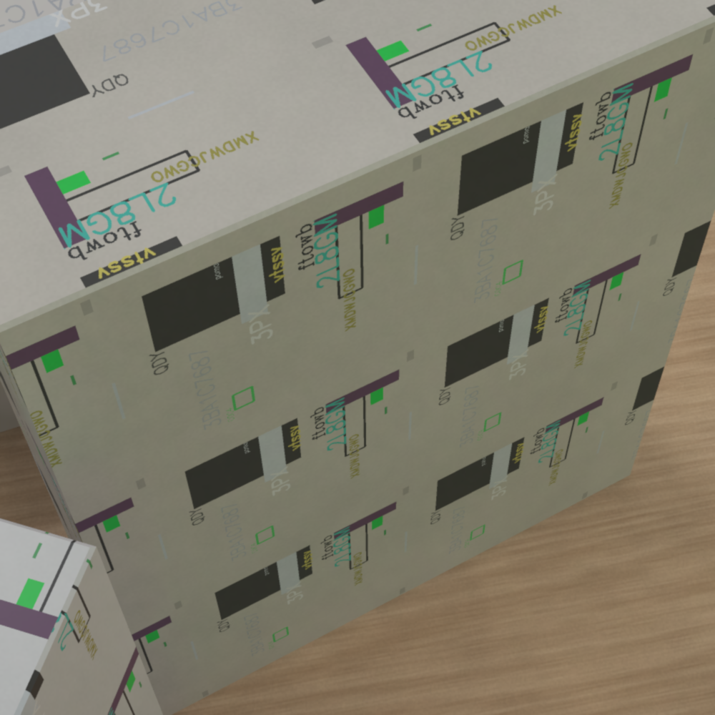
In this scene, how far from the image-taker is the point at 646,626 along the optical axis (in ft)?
1.346

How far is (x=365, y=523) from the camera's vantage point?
363 millimetres

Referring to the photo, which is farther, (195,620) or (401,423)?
(195,620)

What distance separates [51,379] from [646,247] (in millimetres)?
144

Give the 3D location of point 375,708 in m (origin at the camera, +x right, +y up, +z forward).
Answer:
(0.005, -0.099, 0.398)

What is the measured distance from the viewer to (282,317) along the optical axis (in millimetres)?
269

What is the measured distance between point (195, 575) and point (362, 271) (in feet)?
0.337

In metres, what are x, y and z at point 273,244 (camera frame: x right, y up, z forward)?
(-0.015, 0.020, 0.249)

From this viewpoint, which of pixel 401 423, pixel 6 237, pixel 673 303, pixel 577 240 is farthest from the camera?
pixel 673 303

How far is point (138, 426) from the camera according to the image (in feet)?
0.895

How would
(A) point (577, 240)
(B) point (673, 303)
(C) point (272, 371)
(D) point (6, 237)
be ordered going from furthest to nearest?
(B) point (673, 303) > (A) point (577, 240) > (C) point (272, 371) > (D) point (6, 237)

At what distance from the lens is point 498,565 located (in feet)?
1.382

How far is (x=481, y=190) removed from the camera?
0.270 meters

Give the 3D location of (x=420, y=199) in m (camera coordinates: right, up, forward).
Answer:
(0.012, 0.029, 0.262)

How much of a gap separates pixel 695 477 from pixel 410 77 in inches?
8.65

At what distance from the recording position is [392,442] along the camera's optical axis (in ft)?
1.097

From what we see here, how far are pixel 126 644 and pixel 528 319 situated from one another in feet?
0.373

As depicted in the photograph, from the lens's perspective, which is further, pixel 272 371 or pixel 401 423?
pixel 401 423

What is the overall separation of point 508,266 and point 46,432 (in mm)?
102

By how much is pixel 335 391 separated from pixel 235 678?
0.133 metres

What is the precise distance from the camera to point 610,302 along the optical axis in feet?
1.102

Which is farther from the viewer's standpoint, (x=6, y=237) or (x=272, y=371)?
(x=272, y=371)

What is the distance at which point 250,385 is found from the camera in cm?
28.2
